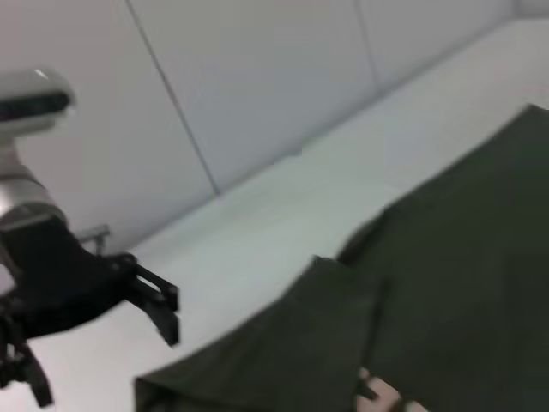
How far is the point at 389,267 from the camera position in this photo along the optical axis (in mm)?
567

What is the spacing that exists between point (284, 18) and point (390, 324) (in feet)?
1.976

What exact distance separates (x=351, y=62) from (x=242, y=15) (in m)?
0.238

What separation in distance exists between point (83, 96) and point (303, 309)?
471 millimetres

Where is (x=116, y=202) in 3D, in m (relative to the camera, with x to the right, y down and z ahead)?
(-0.264, -0.010, 0.843)

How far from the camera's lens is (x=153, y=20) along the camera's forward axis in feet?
2.600

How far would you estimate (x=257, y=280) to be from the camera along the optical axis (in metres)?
0.647

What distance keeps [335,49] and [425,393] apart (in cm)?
70.4

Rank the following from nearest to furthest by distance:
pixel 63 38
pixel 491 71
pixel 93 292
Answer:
pixel 93 292
pixel 63 38
pixel 491 71

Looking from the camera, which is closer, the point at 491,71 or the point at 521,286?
the point at 521,286

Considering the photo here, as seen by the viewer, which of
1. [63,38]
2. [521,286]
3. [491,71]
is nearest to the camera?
[521,286]

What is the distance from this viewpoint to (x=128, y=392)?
556 millimetres

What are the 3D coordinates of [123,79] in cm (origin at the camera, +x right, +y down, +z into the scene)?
(-23.6, -19.6, 79.5)

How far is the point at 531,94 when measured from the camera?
2.649 feet

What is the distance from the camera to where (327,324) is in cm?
52.1

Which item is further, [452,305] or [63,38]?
[63,38]

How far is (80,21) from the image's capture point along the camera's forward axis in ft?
2.445

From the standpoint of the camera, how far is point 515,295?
47.1cm

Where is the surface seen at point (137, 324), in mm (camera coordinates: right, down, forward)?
(-179, 147, 660)

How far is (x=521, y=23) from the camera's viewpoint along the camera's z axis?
3.601 ft

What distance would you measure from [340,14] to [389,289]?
60.1 centimetres

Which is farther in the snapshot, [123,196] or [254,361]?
[123,196]

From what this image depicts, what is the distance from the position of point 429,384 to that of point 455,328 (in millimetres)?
66
